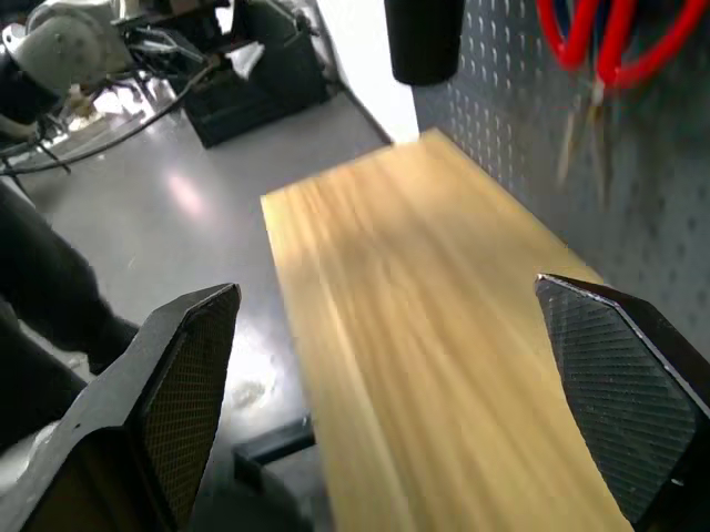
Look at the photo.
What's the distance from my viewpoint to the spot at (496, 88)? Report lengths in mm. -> 423
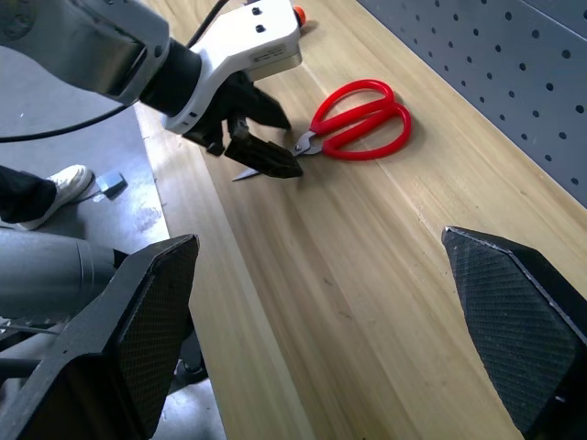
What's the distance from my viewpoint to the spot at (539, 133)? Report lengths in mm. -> 254
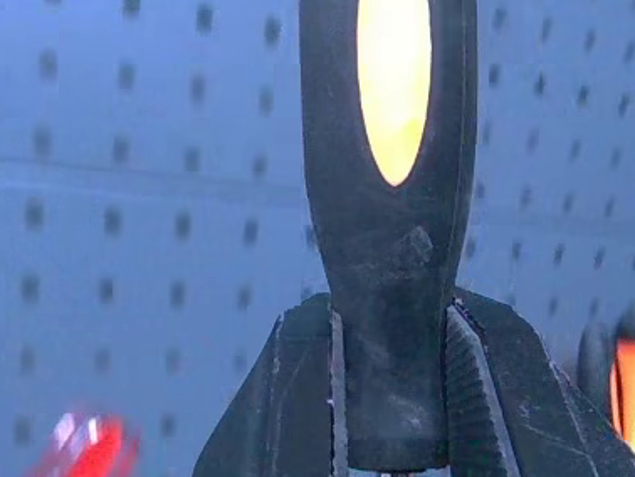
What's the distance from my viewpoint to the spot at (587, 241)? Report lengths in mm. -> 332
